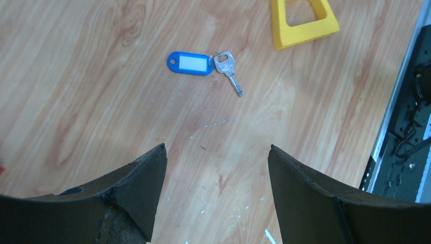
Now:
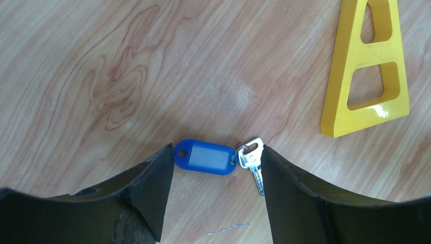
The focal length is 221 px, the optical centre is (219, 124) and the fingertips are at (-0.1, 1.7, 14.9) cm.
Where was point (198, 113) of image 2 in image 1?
[182, 34]
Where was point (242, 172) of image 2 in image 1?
[221, 77]
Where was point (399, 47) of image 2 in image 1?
out of view
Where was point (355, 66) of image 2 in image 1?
out of view
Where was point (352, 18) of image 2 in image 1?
out of view
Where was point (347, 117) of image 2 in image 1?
[289, 31]
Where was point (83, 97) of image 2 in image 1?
[107, 25]
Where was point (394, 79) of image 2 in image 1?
[321, 6]
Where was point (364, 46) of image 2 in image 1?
out of view
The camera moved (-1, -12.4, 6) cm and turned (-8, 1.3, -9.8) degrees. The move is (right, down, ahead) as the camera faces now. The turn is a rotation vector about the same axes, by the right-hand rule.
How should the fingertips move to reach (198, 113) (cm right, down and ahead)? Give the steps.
Match in image 1: (182, 34)
Lens distortion: small
Corrected for the turn = (182, 34) rotated by (8, -1.3, 9.8) degrees = (194, -11)
Shift in y = -11 − 113 = -124 px
Pixels from centre = -11 − 124 = -135 px
Depth = (focal length × move down − pixels from centre × move ahead) / shift = (221 × (-12.4) − (-135) × 6) / (-124) = (-2740.4 − (-810)) / (-124) = -1930.4 / (-124) = 15.6 cm
Right of the camera = (x − centre x) × depth / focal length = (198 − 219) × 15.6 / 221 = -1.5 cm
Down from the camera = (y − centre y) × depth / focal length = (113 − 124) × 15.6 / 221 = -0.8 cm
Offset = (right, down, depth) − fingertips = (-1.5, -0.8, 15.6) − (-0.1, 1.7, 14.9) = (-1.4, -2.5, 0.7) cm
Would the fingertips close on that exact spot? no
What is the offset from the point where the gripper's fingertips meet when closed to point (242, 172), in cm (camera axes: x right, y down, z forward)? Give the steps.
Match in image 1: (221, 77)
Lens distortion: small
Corrected for the turn = (221, 77) rotated by (8, -1.3, 9.8) degrees = (227, 44)
Shift in y = 44 − 172 = -128 px
Pixels from centre = 44 − 124 = -80 px
Depth = (focal length × move down − pixels from centre × move ahead) / shift = (221 × (-12.4) − (-80) × 6) / (-128) = (-2740.4 − (-480)) / (-128) = -2260.4 / (-128) = 17.7 cm
Right of the camera = (x − centre x) × depth / focal length = (242 − 219) × 17.7 / 221 = 1.8 cm
Down from the camera = (y − centre y) × depth / focal length = (172 − 124) × 17.7 / 221 = 3.8 cm
Offset = (right, down, depth) − fingertips = (1.8, 3.8, 17.7) − (-0.1, 1.7, 14.9) = (1.9, 2.1, 2.8) cm
Would the fingertips close on that exact spot? no
